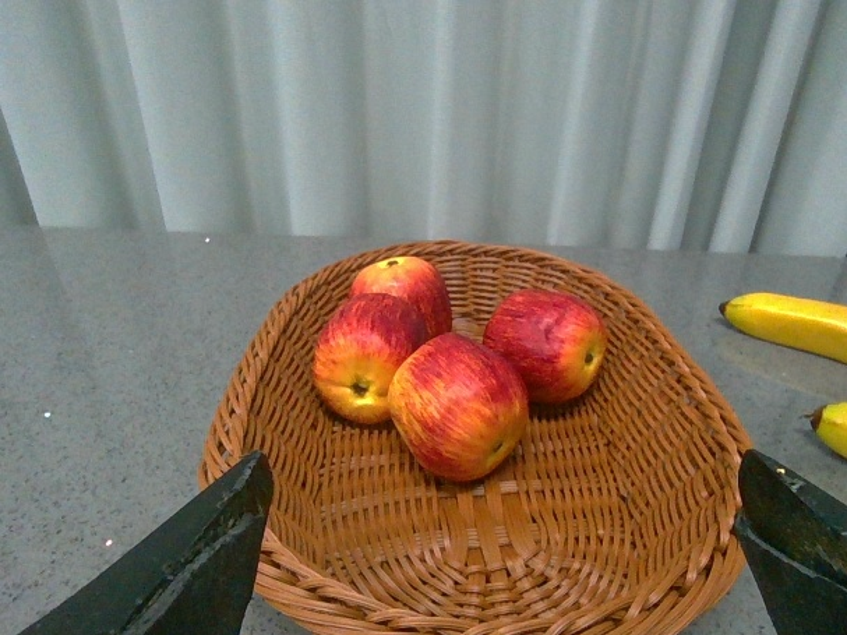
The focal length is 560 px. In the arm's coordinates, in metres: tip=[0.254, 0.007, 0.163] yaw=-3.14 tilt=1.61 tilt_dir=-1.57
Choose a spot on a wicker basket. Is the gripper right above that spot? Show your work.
Wicker basket: at (575, 558)
Going straight down, the gripper lands: below the picture
Gap right in the picture: about 0.054 m
Gap up in the picture: about 0.096 m
Picture right, in the arm's axes = (cos(yaw), sin(yaw)) = (cos(-3.14), sin(-3.14)) = (-1.000, -0.002)
Picture up, in the arm's axes = (-sin(yaw), cos(yaw)) = (0.002, -1.000)
Move = gap right * picture right + gap up * picture up = 0.054 * (-1.000, -0.002) + 0.096 * (0.002, -1.000) = (-0.054, -0.096) m
New position = tip + move = (0.254, 0.007) + (-0.054, -0.096) = (0.200, -0.089) m
Distance to move = sqrt((-0.054)^2 + (-0.096)^2) = 0.110 m
Lined up (within 0.02 m)? 0.110 >= 0.02, so no
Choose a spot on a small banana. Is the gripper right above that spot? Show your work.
Small banana: at (844, 334)
Going straight down, the gripper lands: below the picture
Gap right in the picture: about 0.301 m
Gap up in the picture: about 0.296 m
Picture right, in the arm's axes = (cos(yaw), sin(yaw)) = (cos(-3.14), sin(-3.14)) = (-1.000, -0.002)
Picture up, in the arm's axes = (-sin(yaw), cos(yaw)) = (0.002, -1.000)
Move = gap right * picture right + gap up * picture up = 0.301 * (-1.000, -0.002) + 0.296 * (0.002, -1.000) = (-0.300, -0.297) m
New position = tip + move = (0.254, 0.007) + (-0.300, -0.297) = (-0.046, -0.290) m
Distance to move = sqrt((-0.300)^2 + (-0.297)^2) = 0.422 m
Lined up (within 0.02 m)? 0.422 >= 0.02, so no
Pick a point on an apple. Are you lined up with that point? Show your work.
Apple: at (456, 397)
Going straight down, the gripper lands: below the picture
Gap right in the picture: about -0.001 m
Gap up in the picture: about 0.138 m
Picture right, in the arm's axes = (cos(yaw), sin(yaw)) = (cos(-3.14), sin(-3.14)) = (-1.000, -0.002)
Picture up, in the arm's axes = (-sin(yaw), cos(yaw)) = (0.002, -1.000)
Move = gap right * picture right + gap up * picture up = -0.001 * (-1.000, -0.002) + 0.138 * (0.002, -1.000) = (0.001, -0.138) m
New position = tip + move = (0.254, 0.007) + (0.001, -0.138) = (0.255, -0.131) m
Distance to move = sqrt(0.001^2 + (-0.138)^2) = 0.138 m
Lined up (within 0.02 m)? 0.138 >= 0.02, so no
